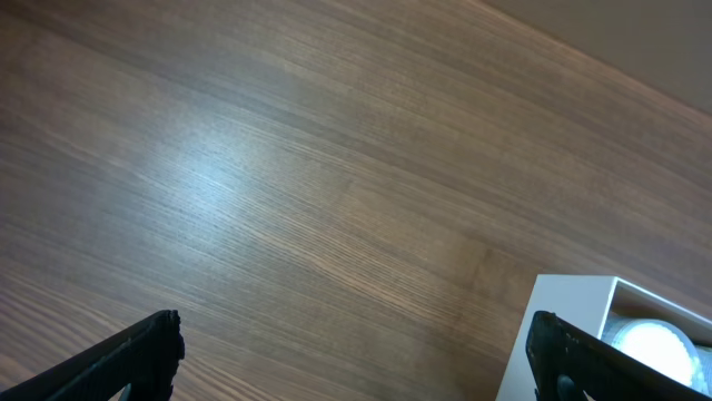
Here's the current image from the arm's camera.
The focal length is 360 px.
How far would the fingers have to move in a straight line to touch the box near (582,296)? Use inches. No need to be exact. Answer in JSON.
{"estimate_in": 12}
